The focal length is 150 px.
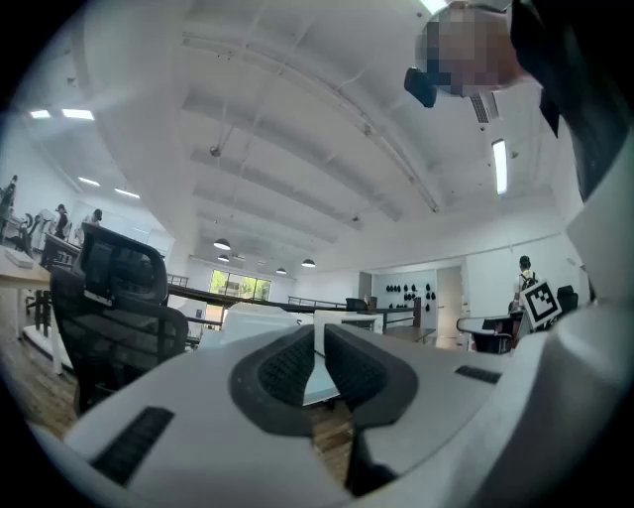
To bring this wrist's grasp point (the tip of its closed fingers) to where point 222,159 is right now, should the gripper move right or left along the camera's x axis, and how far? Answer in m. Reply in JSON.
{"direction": "left", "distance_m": 2.194}

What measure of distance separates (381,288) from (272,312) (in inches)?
248.32

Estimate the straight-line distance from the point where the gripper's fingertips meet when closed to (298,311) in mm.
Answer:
1404

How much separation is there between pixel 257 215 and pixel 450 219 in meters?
5.55

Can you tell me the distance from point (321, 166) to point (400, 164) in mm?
1501

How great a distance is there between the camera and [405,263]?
3749 millimetres

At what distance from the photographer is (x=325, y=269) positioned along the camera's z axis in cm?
655.6

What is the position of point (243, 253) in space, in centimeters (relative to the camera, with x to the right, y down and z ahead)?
(-323.9, 3.9, 610.9)

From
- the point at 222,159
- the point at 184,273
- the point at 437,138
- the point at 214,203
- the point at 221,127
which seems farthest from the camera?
the point at 184,273

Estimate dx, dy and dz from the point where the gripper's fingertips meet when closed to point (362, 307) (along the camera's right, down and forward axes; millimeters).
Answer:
(510, 581, 1530)

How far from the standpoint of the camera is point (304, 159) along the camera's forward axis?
8.343ft

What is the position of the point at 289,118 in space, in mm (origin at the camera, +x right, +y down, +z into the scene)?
(-446, -2159, 1903)

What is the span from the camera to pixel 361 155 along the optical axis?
2.46 m

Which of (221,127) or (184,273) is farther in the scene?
(184,273)

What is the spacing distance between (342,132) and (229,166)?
8.674 ft

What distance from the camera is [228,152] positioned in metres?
2.58

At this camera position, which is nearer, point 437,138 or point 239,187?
point 437,138

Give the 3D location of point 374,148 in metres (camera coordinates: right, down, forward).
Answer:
(1.027, -1.868, 2.257)

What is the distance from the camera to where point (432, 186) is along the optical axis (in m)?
2.54

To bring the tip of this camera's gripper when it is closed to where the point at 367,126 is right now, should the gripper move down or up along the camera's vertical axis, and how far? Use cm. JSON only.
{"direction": "up", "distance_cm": 190.0}

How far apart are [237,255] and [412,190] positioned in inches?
258.60

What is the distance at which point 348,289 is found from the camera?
17.841 feet

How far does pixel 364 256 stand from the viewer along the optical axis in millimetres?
5043

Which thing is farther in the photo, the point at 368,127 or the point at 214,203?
the point at 214,203

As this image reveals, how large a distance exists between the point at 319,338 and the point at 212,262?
6359 millimetres

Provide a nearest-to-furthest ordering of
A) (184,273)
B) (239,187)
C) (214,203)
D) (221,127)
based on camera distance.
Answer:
(221,127) < (239,187) < (214,203) < (184,273)

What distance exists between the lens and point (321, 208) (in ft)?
14.08
